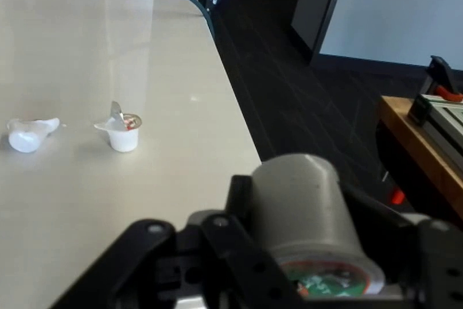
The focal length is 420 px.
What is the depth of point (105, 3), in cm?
77.3
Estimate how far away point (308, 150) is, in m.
2.036
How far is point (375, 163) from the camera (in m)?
2.032
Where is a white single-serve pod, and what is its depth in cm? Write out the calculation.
Location: (27, 133)
Edge pixels: (33, 120), (34, 151)
Apparent span = sqrt((34 - 33)^2 + (151 - 120)^2) = 31 px
Real span ≈ 3.0 cm
Distance from the camera = focal length * real span / apparent span = 420 * 3.0 / 31 = 40.6 cm
